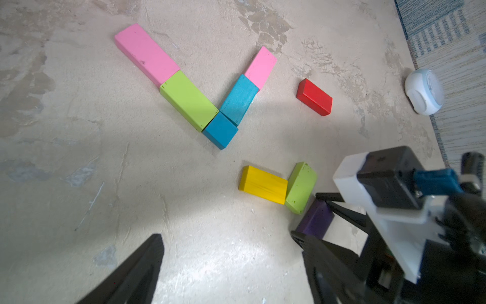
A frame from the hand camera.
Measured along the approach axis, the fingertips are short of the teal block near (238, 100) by 149 mm.
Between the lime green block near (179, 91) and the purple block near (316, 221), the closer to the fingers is the lime green block.
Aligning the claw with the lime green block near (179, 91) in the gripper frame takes 59 mm to the left and 57 mm up.
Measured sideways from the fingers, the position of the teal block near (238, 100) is 4 mm to the right.
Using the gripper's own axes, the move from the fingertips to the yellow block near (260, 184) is 30 mm to the right, 39 mm down and 98 mm forward.
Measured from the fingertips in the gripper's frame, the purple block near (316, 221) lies 107 mm to the right, 93 mm down and 96 mm forward.
